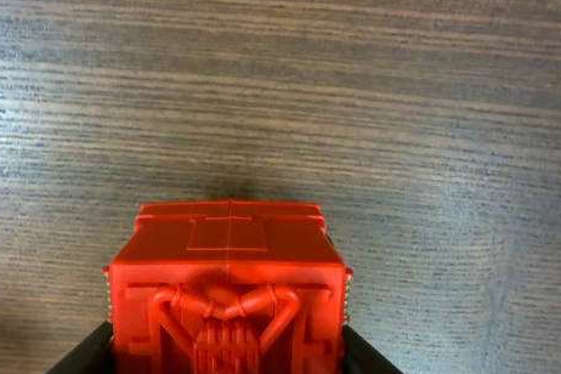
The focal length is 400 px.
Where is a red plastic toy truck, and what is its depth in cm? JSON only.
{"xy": [227, 275], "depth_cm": 7.2}
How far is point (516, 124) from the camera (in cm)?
13.4
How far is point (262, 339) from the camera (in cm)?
7.1
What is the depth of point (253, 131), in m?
0.134
